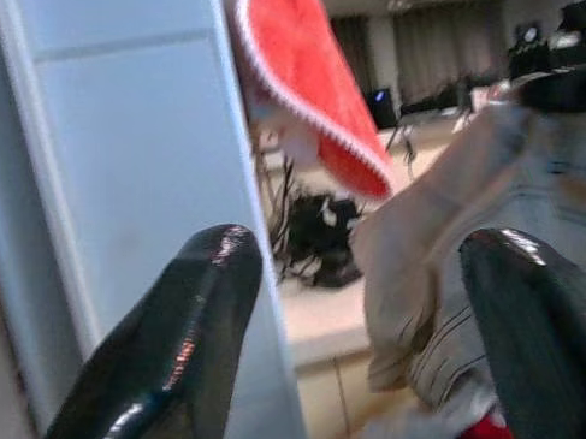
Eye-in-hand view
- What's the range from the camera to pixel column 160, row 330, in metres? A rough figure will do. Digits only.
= 0.07
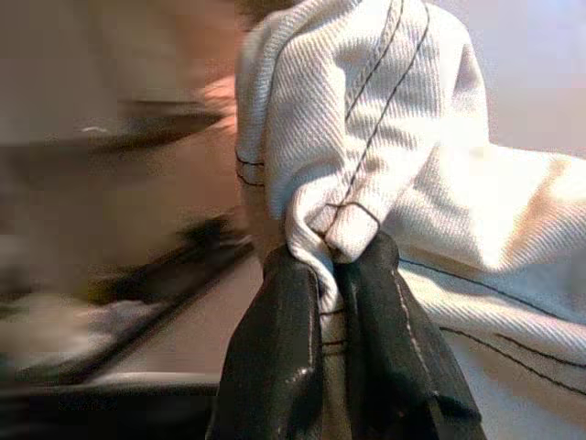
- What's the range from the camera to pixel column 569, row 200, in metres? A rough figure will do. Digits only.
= 0.10
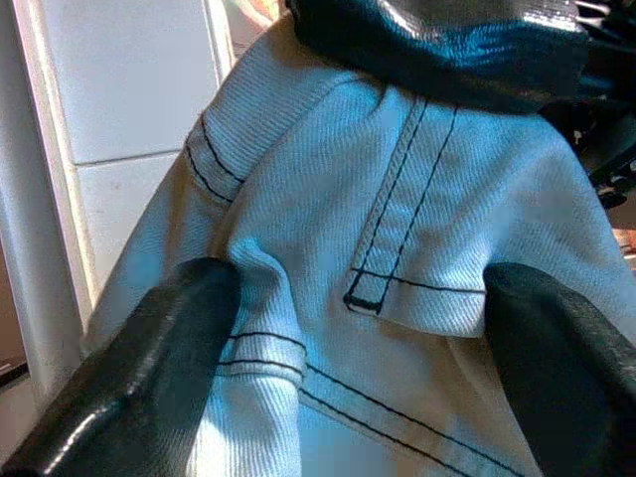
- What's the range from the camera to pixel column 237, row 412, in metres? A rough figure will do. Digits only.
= 0.09
